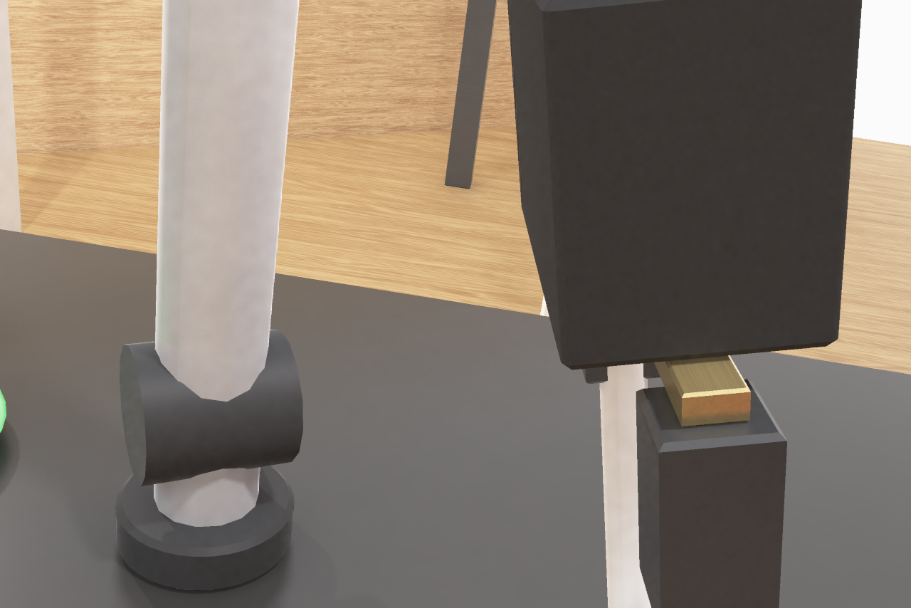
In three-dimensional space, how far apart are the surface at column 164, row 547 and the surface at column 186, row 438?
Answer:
around 8.1 cm
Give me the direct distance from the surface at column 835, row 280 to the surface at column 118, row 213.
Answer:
around 307.1 cm
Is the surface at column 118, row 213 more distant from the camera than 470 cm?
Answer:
no
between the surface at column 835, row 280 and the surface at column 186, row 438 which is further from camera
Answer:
the surface at column 186, row 438
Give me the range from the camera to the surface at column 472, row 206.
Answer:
around 347.7 cm
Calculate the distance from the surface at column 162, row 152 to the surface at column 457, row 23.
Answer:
around 366.5 cm
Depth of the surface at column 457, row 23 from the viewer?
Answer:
around 407.1 cm
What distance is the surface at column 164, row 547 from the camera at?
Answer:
around 64.4 cm
